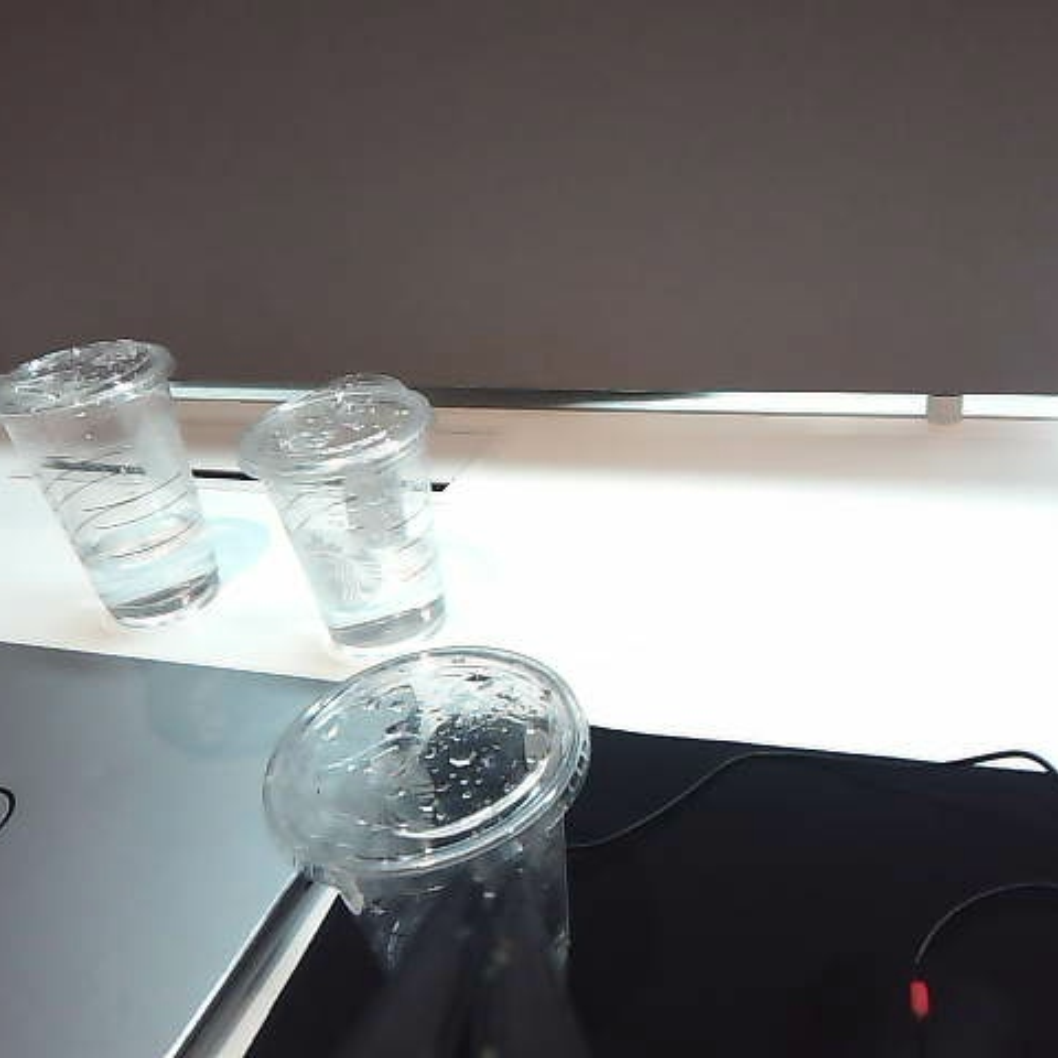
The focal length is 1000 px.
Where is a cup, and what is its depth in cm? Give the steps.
Location: (82, 408)
Opposite edges: (64, 348), (180, 613)
Size in the image = √((180 − 64)² + (613 − 348)²) = 289 px
Actual size ≈ 15.8 cm
Depth = focal length × actual size / size in the image = 1000 × 15.8 / 289 = 54.7 cm
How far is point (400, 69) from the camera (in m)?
0.660
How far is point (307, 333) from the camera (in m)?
0.804
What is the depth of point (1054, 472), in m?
0.612
